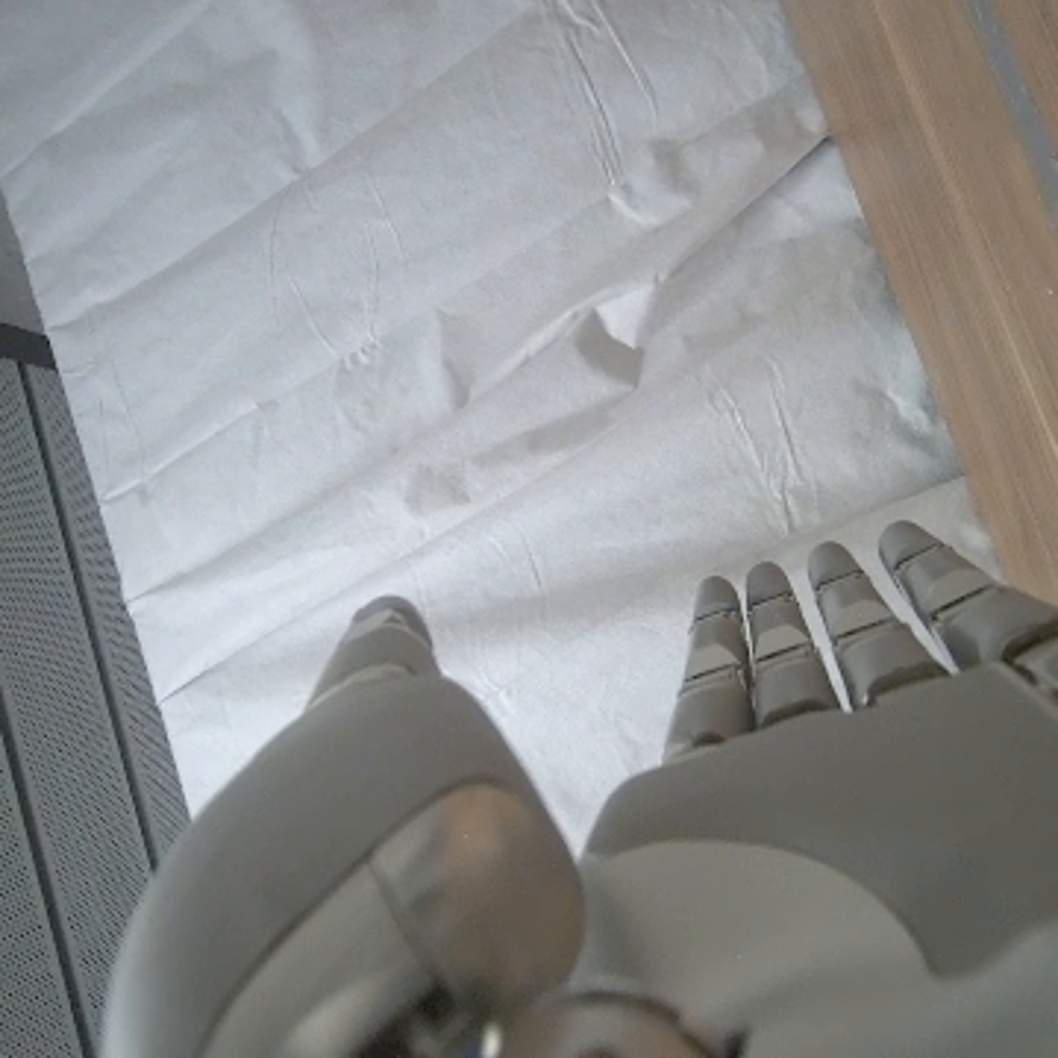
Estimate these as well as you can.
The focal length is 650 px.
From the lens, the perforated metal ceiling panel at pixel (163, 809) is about 1416 mm away.
